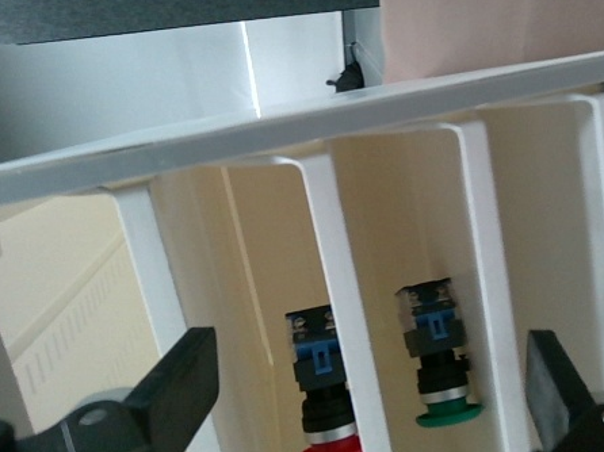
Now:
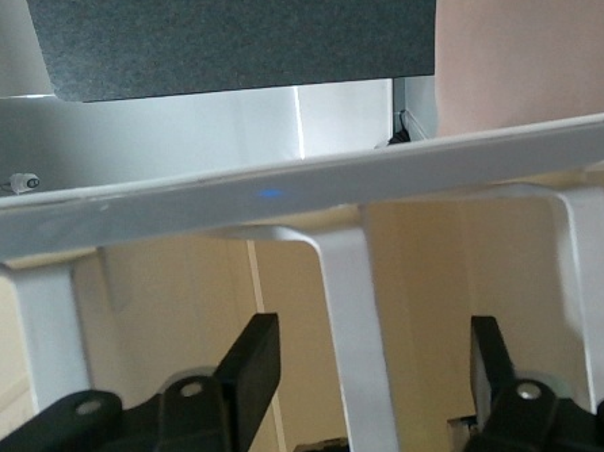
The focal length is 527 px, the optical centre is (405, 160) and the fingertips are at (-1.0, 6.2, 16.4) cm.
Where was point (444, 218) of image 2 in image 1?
[383, 144]
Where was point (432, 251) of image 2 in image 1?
[379, 169]
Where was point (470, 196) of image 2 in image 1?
[398, 130]
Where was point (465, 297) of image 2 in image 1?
[400, 195]
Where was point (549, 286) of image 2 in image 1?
[454, 190]
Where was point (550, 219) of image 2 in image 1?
[452, 143]
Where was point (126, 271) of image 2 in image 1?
[176, 189]
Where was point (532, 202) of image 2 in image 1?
[439, 132]
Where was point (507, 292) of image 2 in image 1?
[427, 193]
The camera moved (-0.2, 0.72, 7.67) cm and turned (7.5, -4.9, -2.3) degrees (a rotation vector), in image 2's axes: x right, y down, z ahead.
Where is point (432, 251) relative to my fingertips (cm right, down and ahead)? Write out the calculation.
Same point in image 1: (379, 169)
Lens distortion: small, but the parallax is too slight for a reliable depth
Estimated depth ≈ 20.6 cm
Right of the camera = (x - centre x) · depth / focal length = (432 - 405) · 20.6 / 527 = 1.1 cm
Down from the camera = (y - centre y) · depth / focal length = (251 - 160) · 20.6 / 527 = 3.6 cm
From the fingertips = (right, down, depth) - fingertips = (1.1, 3.6, 20.6) - (-1.0, 6.2, 16.4) = (2.1, -2.6, 4.2) cm
Between the fingers? no
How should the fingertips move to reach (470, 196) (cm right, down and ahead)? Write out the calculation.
Same point in image 1: (398, 130)
Lens distortion: small
Without the rotation = (398, 130) rotated by (-7.5, 4.9, 2.3) degrees = (443, 200)
Disparity in x = 443 - 470 = -27 px
Pixels from centre = 443 - 405 = 38 px
Depth = (focal length · move right - pixels from centre · move ahead) / disparity = (527 · (-0.2) - 38 · 7.67) / (-27) = (-105.4 - 291.46) / (-27) = -396.86 / (-27) = 14.7 cm
Right of the camera = (x - centre x) · depth / focal length = (470 - 405) · 14.7 / 527 = 1.8 cm
Down from the camera = (y - centre y) · depth / focal length = (196 - 160) · 14.7 / 527 = 1.0 cm
From the fingertips = (right, down, depth) - fingertips = (1.8, 1.0, 14.7) - (-1.0, 6.2, 16.4) = (2.8, -5.2, -1.7) cm
Between the fingers? no
